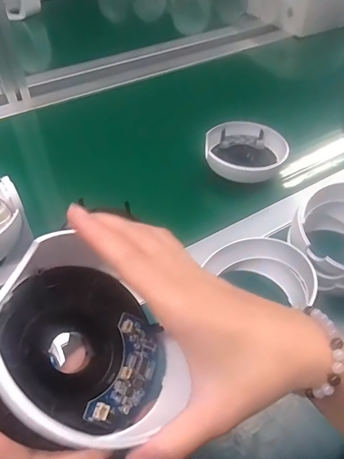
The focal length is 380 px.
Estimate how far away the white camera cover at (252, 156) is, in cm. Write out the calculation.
Edge pixels: (204, 151), (289, 151)
True size: about 12.4 cm
Size in pixels = 289 - 204 = 85 px
Depth = focal length * true size / size in pixels = 380 * 12.4 / 85 = 55.4 cm
